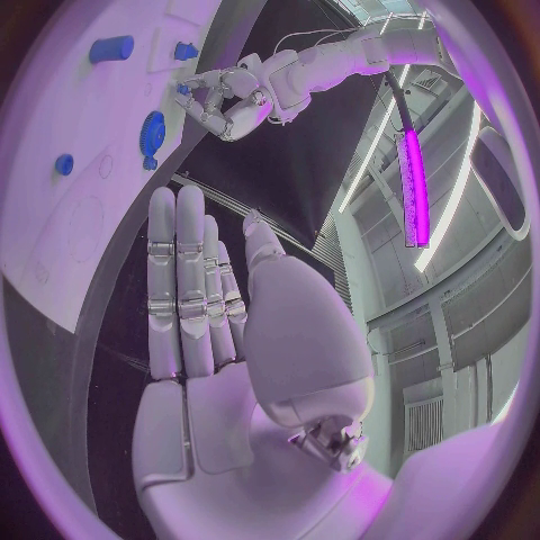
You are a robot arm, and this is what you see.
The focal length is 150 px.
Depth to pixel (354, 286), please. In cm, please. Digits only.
179
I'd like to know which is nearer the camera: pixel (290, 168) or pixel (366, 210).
pixel (290, 168)
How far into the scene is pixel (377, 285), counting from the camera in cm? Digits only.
231
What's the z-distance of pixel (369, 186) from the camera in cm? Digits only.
241
